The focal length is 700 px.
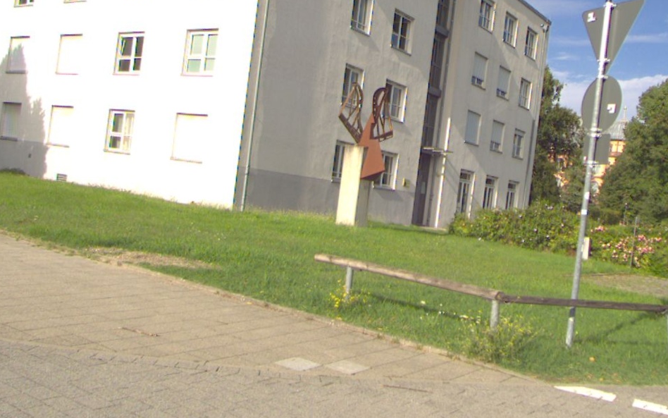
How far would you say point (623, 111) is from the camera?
701 centimetres

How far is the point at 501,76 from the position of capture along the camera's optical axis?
116 ft

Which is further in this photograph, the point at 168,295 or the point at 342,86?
the point at 342,86

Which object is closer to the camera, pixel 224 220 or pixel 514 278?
pixel 514 278

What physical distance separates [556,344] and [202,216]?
12.6 metres

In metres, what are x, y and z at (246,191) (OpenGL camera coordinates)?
(-2.67, 0.54, -21.69)

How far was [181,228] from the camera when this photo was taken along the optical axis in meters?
15.1

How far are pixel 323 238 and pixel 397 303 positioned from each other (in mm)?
8017

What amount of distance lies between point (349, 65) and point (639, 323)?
17238 millimetres

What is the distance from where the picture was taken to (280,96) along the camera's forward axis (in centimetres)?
2257

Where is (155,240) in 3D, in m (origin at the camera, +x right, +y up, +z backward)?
(-3.03, -0.52, -12.07)

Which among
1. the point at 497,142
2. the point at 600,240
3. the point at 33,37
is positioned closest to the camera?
the point at 600,240

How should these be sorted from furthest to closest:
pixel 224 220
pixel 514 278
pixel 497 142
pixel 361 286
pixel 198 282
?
pixel 497 142 → pixel 224 220 → pixel 514 278 → pixel 361 286 → pixel 198 282

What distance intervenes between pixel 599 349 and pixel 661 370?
68 centimetres

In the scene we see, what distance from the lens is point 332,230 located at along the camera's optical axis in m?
19.0

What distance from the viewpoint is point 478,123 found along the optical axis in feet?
112

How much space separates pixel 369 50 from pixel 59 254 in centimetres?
1767

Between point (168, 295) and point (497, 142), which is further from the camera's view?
point (497, 142)

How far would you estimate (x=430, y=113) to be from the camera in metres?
32.0

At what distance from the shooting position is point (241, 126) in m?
21.5

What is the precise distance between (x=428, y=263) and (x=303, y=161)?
984cm

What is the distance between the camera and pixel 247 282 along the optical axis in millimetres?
9143

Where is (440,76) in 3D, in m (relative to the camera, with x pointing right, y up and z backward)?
(4.97, 5.93, -31.99)
